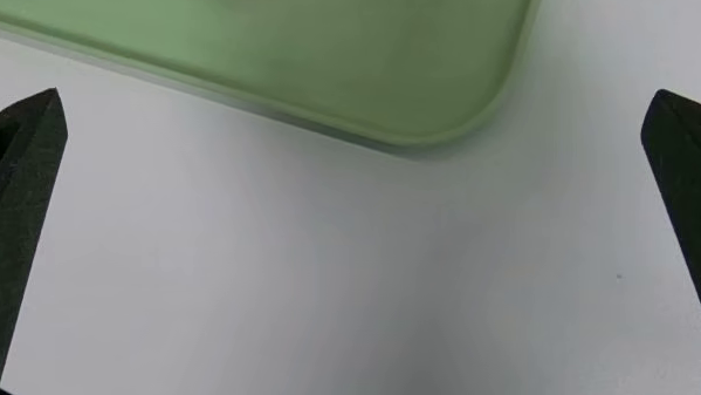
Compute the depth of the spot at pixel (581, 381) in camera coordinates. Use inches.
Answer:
The spot at pixel (581, 381) has a depth from the camera of 9.8 in.
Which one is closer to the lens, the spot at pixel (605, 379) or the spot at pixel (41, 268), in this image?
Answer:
From the camera's viewpoint, the closer of the spot at pixel (605, 379) and the spot at pixel (41, 268) is the spot at pixel (605, 379).
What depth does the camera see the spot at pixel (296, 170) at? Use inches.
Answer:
Seen from the camera, the spot at pixel (296, 170) lies at a depth of 11.0 in.
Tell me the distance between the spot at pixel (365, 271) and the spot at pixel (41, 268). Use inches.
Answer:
Measured in 3D, the distance from the spot at pixel (365, 271) to the spot at pixel (41, 268) is 5.4 in.
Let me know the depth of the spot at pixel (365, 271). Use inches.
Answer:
From the viewpoint of this photo, the spot at pixel (365, 271) is 10.7 in away.
